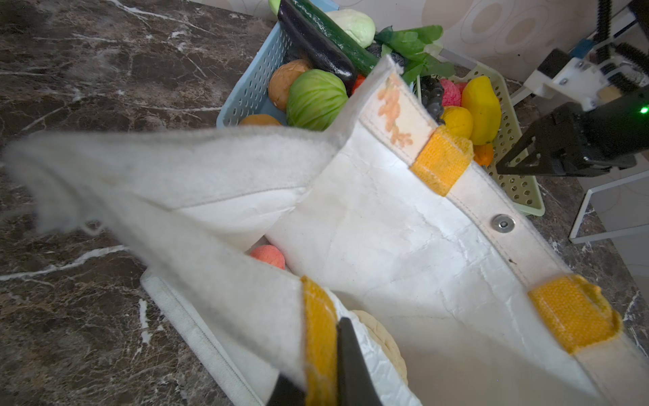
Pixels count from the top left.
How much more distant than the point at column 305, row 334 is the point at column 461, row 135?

305 mm

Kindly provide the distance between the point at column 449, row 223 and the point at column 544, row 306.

86 mm

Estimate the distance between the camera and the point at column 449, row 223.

189 mm

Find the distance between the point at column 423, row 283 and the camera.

227 mm

